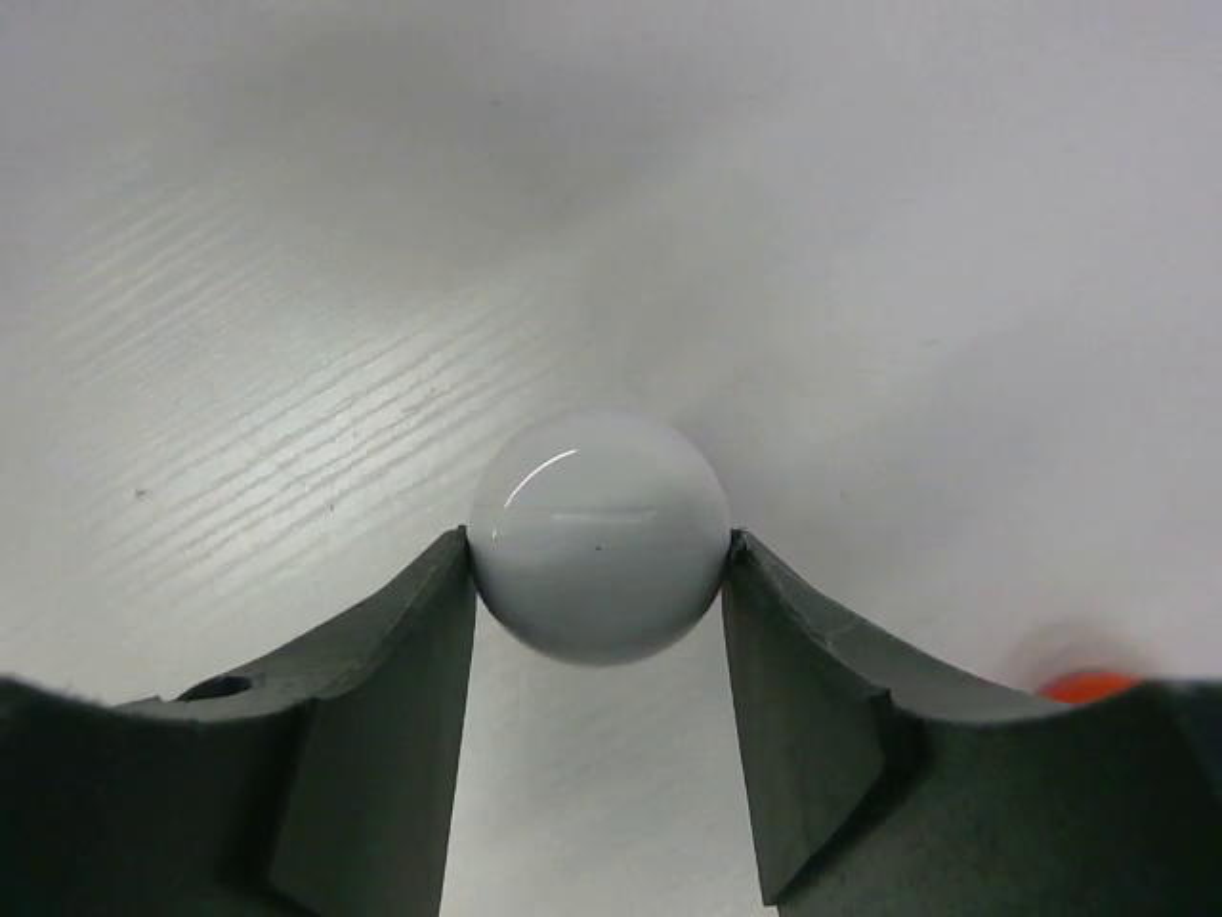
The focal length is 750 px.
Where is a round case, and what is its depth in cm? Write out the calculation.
Pixel: (600, 533)
Edges: (472, 561), (729, 513)
Span in pixels = sqrt((729 - 472)**2 + (561 - 513)**2) = 261 px
Actual span ~ 4.8 cm
Distance from the camera = focal length * actual span / span in pixels = 750 * 4.8 / 261 = 13.8 cm
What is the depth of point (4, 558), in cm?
17.8
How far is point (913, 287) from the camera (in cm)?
19.2
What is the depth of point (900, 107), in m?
0.193
